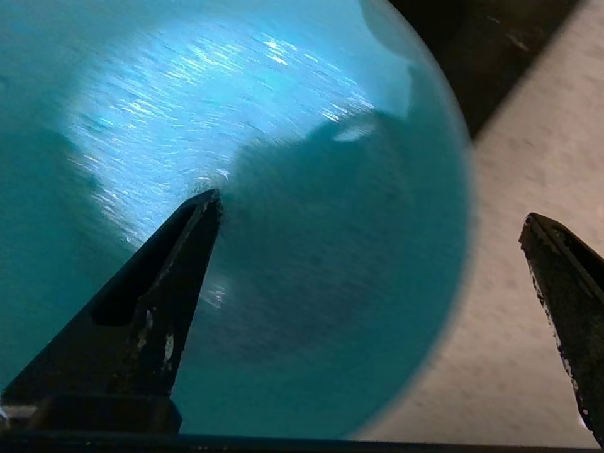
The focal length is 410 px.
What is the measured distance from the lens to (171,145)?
13.8cm

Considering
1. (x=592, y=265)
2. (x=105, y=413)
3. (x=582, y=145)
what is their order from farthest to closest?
(x=582, y=145), (x=592, y=265), (x=105, y=413)

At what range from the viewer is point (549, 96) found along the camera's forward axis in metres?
0.126

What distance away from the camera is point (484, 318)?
0.145m

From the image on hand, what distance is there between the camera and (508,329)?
0.144 m

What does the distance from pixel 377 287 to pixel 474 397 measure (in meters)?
0.059

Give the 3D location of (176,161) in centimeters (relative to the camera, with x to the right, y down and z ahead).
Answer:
(-4.1, -2.2, 13.9)

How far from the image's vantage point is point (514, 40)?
12.5 cm

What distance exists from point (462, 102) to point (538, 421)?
12.2cm

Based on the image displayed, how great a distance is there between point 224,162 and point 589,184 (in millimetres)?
120

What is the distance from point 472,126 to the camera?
0.131 meters

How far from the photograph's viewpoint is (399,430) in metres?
0.150

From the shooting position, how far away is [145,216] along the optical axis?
0.471ft

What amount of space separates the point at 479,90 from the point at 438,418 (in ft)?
0.385

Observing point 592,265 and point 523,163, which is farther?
point 523,163

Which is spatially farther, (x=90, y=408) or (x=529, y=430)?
(x=529, y=430)

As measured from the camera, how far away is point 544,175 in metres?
0.128

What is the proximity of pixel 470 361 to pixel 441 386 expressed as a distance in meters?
0.015

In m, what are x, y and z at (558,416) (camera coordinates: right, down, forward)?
(0.099, 0.074, 0.149)

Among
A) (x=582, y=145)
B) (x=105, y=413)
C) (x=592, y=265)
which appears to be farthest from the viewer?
(x=582, y=145)

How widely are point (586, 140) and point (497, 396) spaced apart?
0.095m

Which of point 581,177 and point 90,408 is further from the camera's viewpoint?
point 581,177

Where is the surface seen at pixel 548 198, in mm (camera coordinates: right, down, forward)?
(81, -9, 129)
